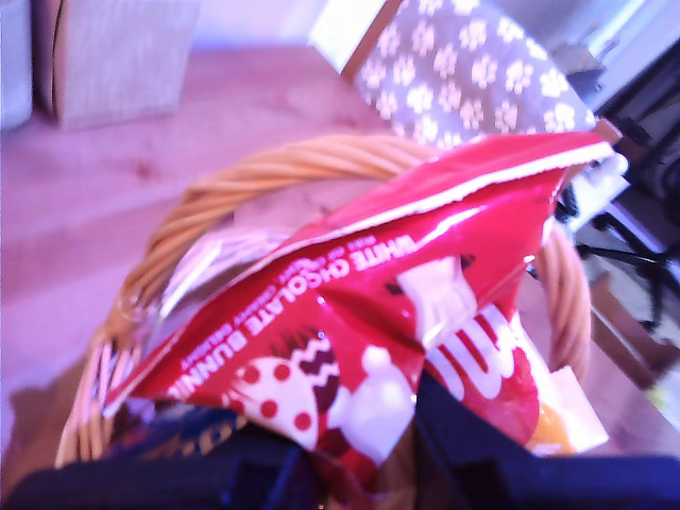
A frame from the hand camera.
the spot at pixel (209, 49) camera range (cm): 58.1
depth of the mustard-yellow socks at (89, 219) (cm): not in the image
